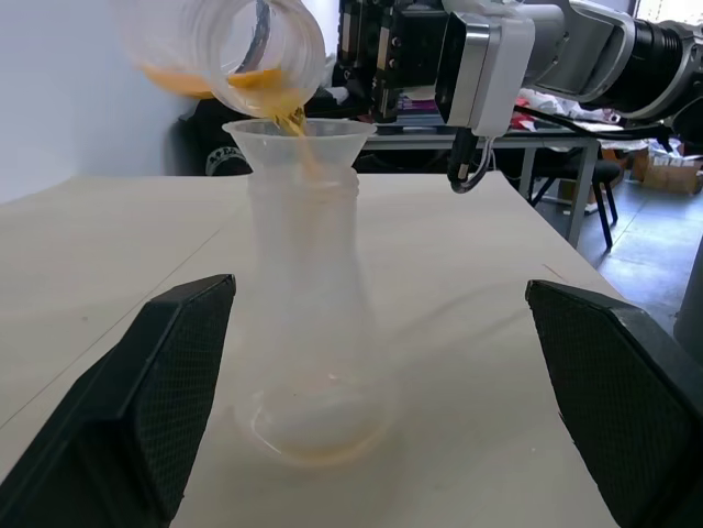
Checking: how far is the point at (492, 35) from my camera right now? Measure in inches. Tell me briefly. Maybe 7.3 inches.
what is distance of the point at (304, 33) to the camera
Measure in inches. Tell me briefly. Roughly 7.0 inches from the viewpoint.
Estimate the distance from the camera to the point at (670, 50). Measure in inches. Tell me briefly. Roughly 10.2 inches.
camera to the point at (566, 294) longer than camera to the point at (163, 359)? yes
